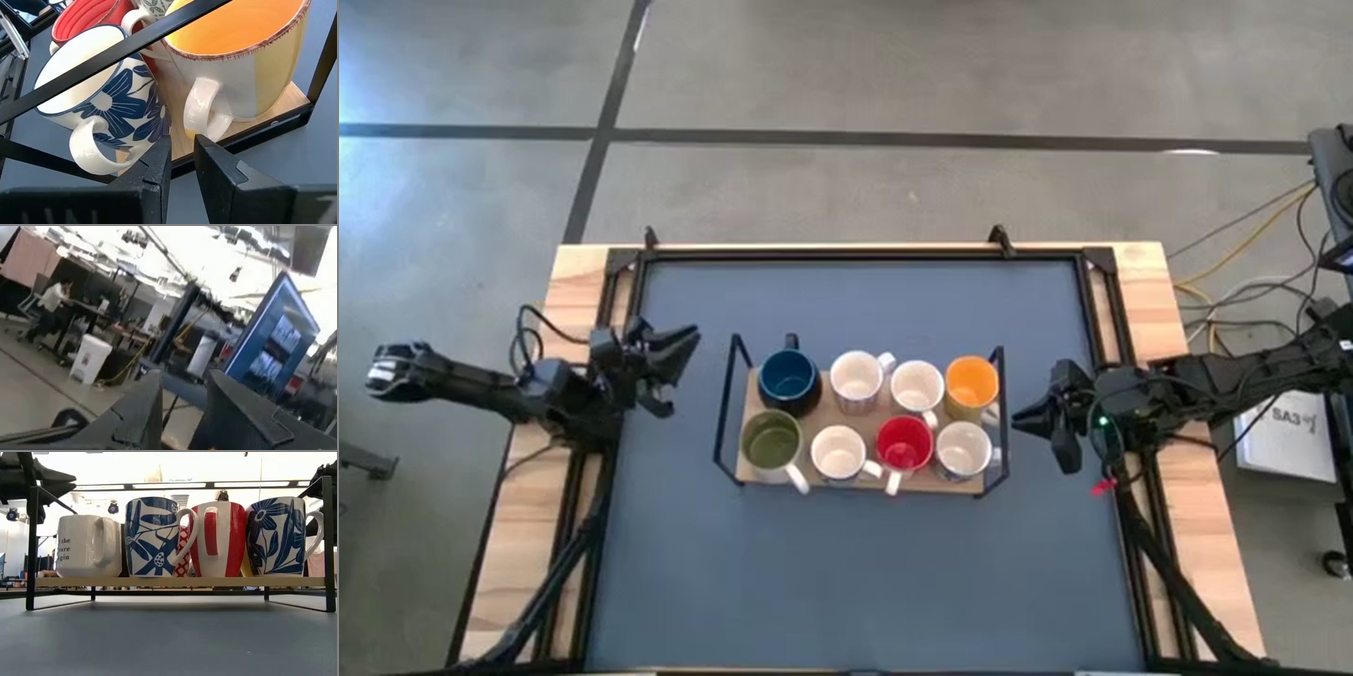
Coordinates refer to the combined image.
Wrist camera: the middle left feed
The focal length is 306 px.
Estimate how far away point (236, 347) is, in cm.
99.3
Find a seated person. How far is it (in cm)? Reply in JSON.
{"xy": [51, 300], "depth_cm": 387.2}
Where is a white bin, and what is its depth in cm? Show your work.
Location: (89, 357)
Edges: (79, 380), (98, 339)
Apparent size = √((98 - 79)² + (380 - 339)²) = 45 px
Real size ≈ 54.3 cm
Depth = focal length × real size / apparent size = 306 × 54.3 / 45 = 369.2 cm
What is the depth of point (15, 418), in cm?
218.6
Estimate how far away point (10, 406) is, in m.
2.313
